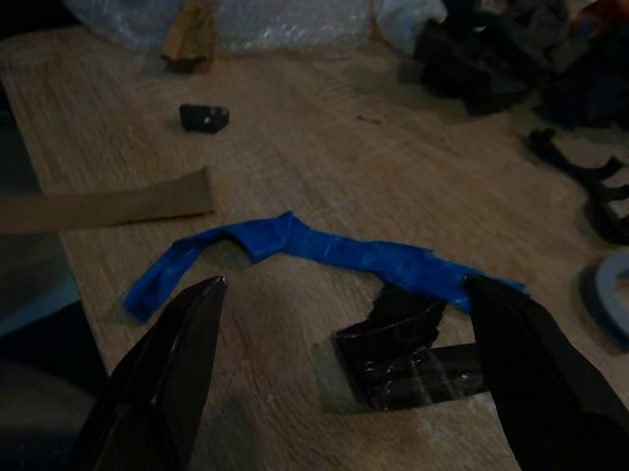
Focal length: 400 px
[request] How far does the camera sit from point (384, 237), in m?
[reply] Approximately 0.226m.
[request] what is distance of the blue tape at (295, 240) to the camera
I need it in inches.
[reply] Approximately 8.5in.
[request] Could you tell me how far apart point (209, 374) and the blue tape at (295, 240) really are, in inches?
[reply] Approximately 4.9in.
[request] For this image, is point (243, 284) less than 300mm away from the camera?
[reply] Yes.
